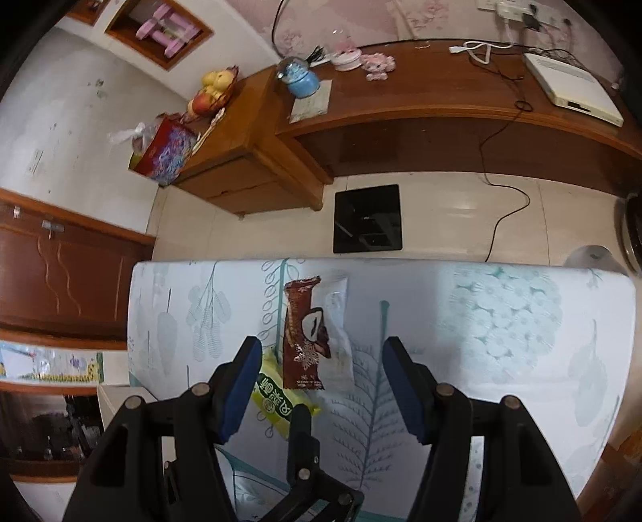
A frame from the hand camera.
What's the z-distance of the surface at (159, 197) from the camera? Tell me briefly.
Relative to the camera, the surface at (159, 197) sits at a depth of 1.621 m.
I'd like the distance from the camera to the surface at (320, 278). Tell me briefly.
Along the camera's viewing axis, the surface at (320, 278) is 0.180 m out.
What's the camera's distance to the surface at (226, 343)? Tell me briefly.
The surface at (226, 343) appears at a camera distance of 0.219 m.
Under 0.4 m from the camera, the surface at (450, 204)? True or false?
False
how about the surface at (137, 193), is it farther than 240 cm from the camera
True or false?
False
